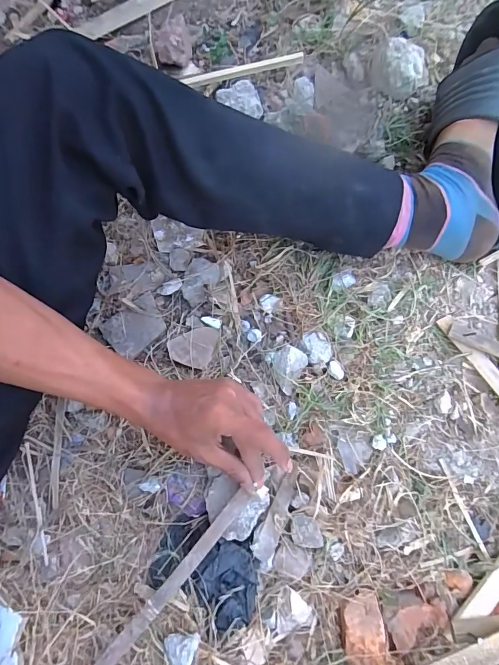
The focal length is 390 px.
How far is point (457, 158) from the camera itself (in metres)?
0.418

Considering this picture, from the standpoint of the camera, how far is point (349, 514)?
0.380 m

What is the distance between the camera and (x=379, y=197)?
15.16 inches

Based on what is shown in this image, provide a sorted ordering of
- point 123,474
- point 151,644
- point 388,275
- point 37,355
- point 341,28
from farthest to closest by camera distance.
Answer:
point 341,28 > point 388,275 > point 123,474 > point 151,644 > point 37,355

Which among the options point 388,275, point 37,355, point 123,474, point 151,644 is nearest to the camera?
point 37,355

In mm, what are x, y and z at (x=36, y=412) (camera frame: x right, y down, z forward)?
(-233, 88, 423)

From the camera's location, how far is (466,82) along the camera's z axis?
1.393 feet

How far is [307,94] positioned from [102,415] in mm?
513

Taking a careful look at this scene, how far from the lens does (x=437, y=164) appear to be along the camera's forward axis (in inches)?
16.63

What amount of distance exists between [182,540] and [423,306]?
0.363 m

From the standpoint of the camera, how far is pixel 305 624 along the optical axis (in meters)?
0.363

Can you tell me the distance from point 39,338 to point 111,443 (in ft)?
0.594

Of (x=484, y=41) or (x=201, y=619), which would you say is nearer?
(x=201, y=619)

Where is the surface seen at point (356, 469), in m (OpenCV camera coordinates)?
(0.110, 0.141, 0.398)

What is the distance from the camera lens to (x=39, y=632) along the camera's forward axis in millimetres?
343

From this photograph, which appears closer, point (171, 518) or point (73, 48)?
point (73, 48)

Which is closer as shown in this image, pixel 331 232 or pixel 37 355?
pixel 37 355

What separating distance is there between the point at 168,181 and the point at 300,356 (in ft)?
0.737

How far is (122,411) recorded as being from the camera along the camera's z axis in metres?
0.341

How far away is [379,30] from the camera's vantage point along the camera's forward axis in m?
0.572

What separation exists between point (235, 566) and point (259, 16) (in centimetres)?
75.6

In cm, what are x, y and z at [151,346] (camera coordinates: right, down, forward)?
(-11.4, 1.6, 45.0)

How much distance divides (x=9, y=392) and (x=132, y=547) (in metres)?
0.190
